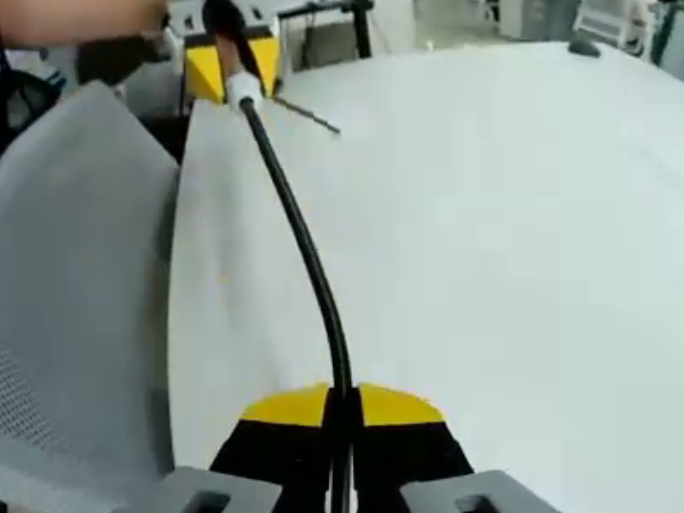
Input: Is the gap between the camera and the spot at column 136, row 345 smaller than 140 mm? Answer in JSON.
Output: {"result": false}
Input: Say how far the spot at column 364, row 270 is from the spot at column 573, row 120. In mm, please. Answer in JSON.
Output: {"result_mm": 400}
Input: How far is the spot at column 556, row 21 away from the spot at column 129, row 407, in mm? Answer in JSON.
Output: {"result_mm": 3668}
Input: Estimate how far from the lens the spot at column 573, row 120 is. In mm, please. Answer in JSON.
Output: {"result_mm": 420}
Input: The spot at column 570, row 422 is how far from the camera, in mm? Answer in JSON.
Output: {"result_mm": 170}
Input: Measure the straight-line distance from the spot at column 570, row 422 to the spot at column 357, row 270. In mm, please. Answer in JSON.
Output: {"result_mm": 189}
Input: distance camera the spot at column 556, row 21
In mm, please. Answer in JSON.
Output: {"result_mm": 2324}
